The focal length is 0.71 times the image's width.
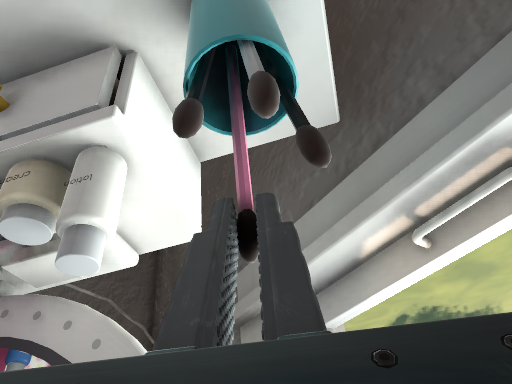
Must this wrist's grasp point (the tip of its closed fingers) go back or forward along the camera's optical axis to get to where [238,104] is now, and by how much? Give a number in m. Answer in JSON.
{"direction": "forward", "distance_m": 0.041}

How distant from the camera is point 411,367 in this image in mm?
65

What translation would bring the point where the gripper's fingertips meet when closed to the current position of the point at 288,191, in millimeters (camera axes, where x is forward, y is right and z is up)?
(417, 60, 14)

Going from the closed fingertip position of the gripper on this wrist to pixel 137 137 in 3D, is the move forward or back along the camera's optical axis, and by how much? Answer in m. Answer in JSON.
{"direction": "forward", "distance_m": 0.071}

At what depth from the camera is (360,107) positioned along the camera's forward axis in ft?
1.760

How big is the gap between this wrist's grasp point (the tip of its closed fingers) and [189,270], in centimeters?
8.2

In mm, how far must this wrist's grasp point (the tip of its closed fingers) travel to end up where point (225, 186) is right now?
646

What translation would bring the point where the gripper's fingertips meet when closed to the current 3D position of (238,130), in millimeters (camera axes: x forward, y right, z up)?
(28, -6, 53)

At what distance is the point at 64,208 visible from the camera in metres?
0.229

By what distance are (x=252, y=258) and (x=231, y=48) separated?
17.1 cm

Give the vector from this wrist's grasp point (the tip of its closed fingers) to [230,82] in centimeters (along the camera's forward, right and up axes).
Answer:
(5.3, -1.3, 9.1)

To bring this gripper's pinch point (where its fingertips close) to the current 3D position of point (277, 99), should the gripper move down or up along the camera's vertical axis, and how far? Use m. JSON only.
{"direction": "up", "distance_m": 0.052}

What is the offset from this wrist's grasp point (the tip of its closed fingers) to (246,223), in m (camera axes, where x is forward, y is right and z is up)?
(-0.013, 0.000, -0.004)

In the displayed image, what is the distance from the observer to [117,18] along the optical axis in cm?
30.7

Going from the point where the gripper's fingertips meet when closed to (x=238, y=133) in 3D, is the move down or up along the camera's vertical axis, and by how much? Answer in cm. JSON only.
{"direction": "up", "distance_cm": 5.1}

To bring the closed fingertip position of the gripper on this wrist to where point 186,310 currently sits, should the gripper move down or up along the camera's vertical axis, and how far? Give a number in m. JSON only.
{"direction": "down", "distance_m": 0.021}

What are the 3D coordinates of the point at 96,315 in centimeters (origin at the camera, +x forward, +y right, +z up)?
(30.3, -13.2, -10.2)

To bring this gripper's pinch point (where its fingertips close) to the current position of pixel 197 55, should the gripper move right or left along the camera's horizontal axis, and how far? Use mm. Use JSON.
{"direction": "left", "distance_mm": 28}
